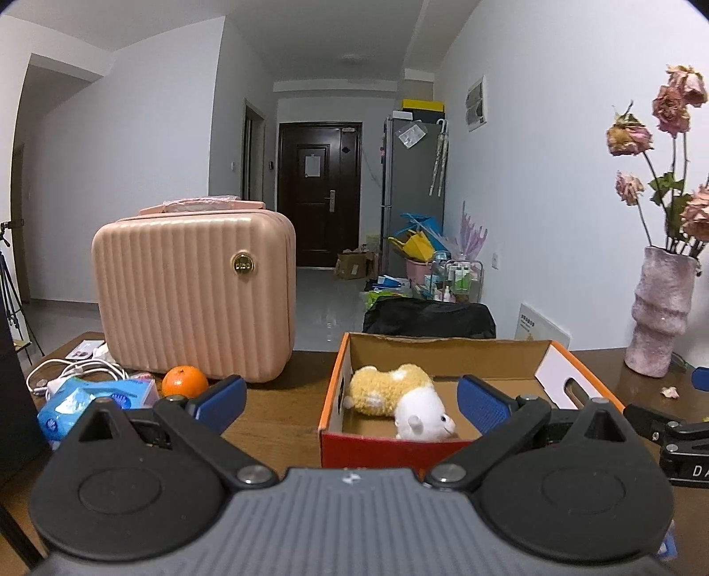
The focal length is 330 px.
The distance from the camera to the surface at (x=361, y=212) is 464.2 cm.
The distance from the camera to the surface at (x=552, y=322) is 117.8 cm.
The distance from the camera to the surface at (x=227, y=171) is 275.3 cm.
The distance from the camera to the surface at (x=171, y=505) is 4.4 cm.
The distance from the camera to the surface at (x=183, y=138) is 223.8 cm.
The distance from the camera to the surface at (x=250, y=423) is 36.6 cm.
